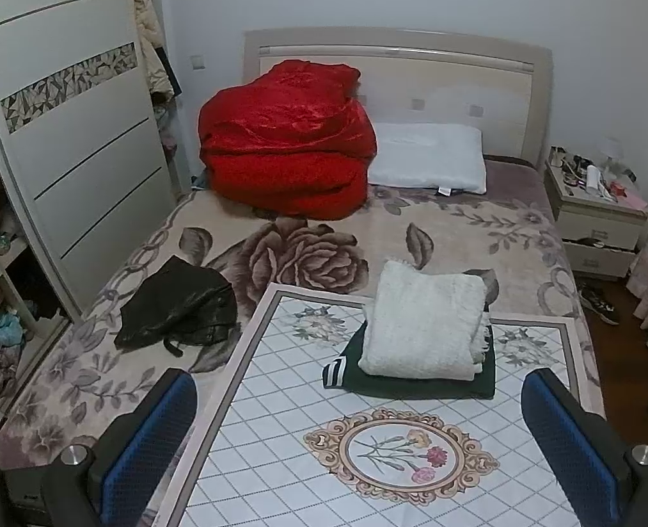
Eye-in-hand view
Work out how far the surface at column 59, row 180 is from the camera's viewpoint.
1.367 m
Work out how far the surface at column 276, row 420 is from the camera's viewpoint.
0.744 m
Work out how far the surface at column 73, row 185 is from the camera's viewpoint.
1.450 m
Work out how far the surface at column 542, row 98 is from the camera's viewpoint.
1.412 m
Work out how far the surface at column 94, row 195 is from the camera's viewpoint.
1.591 m
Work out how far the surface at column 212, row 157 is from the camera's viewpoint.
1.278 m
